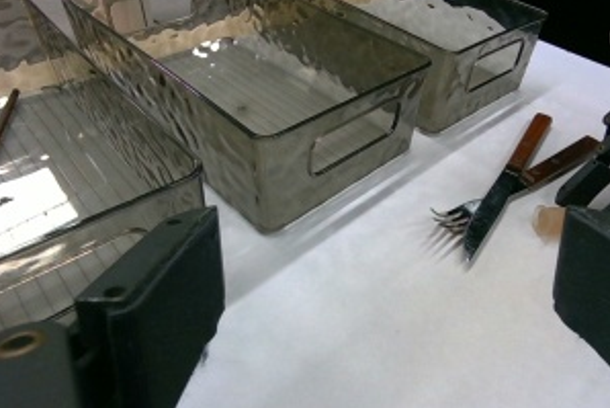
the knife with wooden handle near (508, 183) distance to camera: 0.333 m
